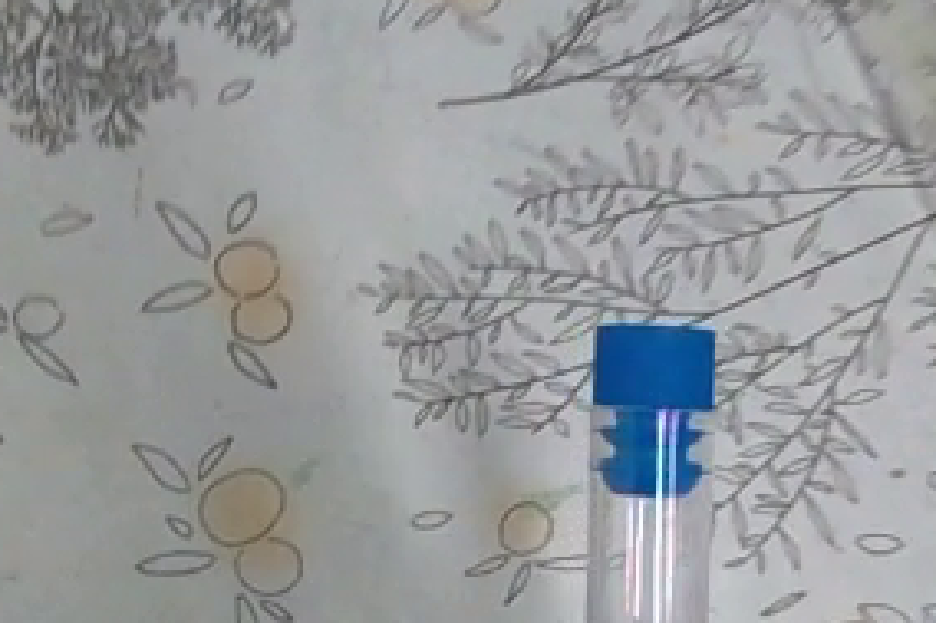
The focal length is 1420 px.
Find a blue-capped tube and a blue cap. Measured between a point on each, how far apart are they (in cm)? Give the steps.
Blue-capped tube: at (647, 578), depth ~ 14.3 cm
Blue cap: at (657, 357), depth ~ 14.1 cm
Gap across the image ~ 2.2 cm
Depth gap = 14.3 - 14.1 = 0.2 cm
Distance = sqrt(gap across the image**2 + depth gap**2) = sqrt(2.2**2 + 0.2**2) = 2.2 cm
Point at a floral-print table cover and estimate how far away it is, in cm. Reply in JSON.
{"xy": [18, 100], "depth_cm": 21.5}
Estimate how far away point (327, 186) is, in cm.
22.2
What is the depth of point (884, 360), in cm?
23.4
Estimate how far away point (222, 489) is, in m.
0.214
